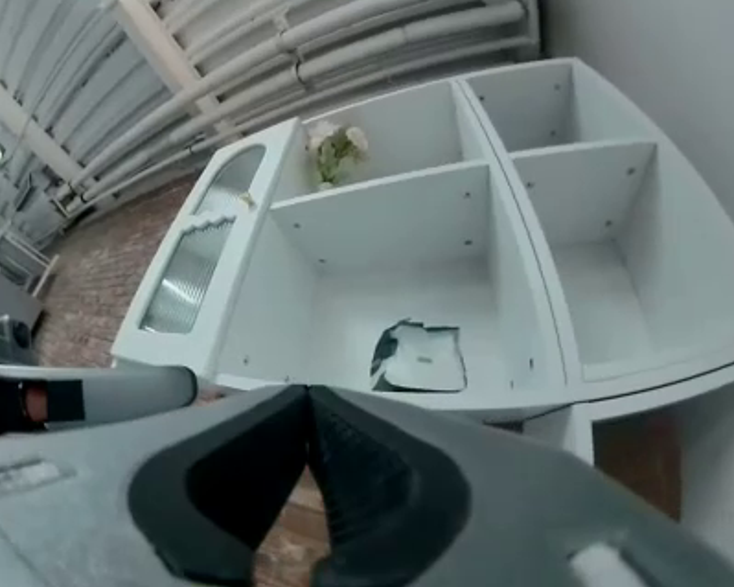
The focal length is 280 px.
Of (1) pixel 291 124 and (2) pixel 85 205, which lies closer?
(1) pixel 291 124

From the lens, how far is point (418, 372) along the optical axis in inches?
11.21

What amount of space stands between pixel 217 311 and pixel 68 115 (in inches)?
126.25

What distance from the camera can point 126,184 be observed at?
1.626 m

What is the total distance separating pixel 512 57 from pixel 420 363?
4.963 feet

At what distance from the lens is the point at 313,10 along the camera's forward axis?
3.372 feet

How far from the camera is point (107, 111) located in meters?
1.407

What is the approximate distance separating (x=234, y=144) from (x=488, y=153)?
0.721m

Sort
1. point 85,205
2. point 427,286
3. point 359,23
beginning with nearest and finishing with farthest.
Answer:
point 427,286 < point 359,23 < point 85,205

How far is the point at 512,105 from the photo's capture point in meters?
0.580

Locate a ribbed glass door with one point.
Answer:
(195, 260)

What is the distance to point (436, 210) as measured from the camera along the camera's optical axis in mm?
490

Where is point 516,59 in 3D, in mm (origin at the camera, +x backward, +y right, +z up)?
(-1013, 784, 1065)

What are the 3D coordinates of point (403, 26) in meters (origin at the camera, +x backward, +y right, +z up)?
(-0.869, 0.215, 1.107)

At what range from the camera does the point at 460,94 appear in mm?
505

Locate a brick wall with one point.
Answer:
(89,280)

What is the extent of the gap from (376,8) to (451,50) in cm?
40.3

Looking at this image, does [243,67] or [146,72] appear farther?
[146,72]

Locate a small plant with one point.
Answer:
(335, 153)

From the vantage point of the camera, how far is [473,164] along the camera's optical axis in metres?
0.406
